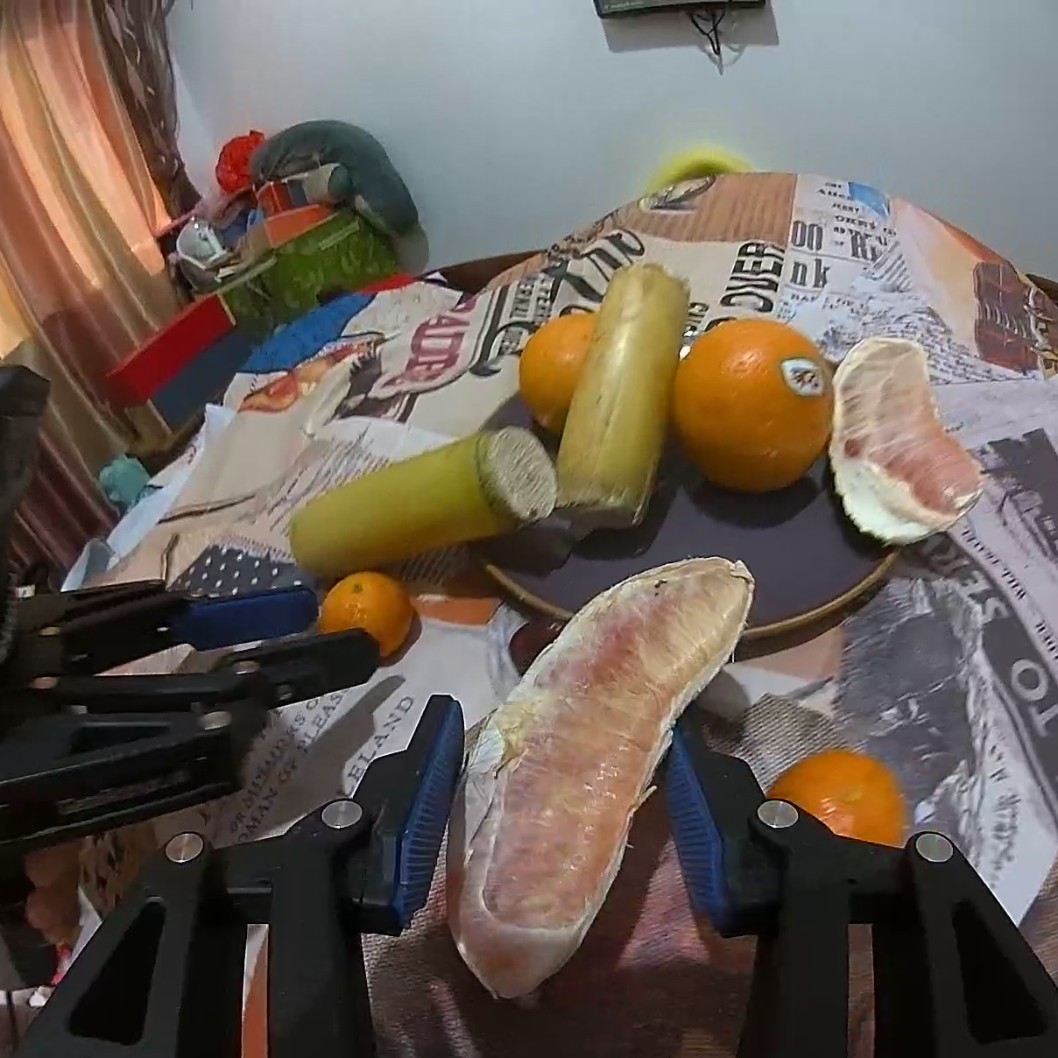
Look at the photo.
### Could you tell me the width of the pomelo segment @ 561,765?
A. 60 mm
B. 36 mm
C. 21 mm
B

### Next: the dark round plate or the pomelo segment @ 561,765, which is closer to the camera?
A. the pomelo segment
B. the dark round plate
A

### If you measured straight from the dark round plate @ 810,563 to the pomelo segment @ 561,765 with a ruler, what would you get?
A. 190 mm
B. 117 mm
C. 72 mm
B

